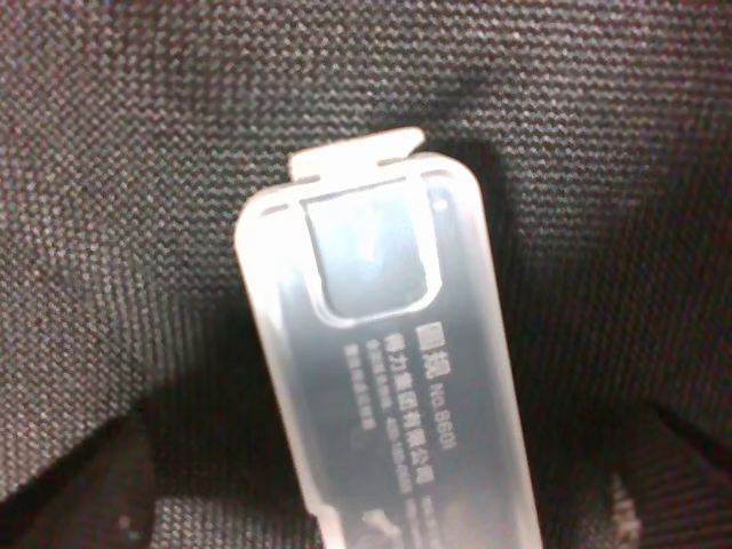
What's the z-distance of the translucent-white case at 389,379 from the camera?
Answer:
9.5 cm.
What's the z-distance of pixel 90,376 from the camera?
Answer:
10.8 cm.
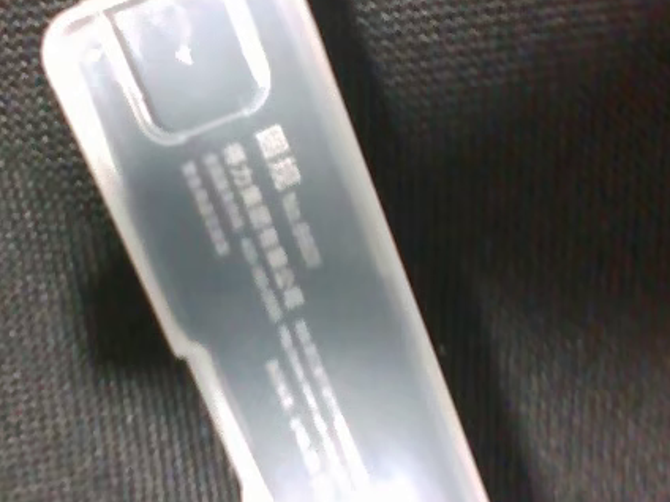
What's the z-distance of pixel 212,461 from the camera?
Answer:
14.9 cm.
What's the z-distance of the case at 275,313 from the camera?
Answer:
12.7 cm.
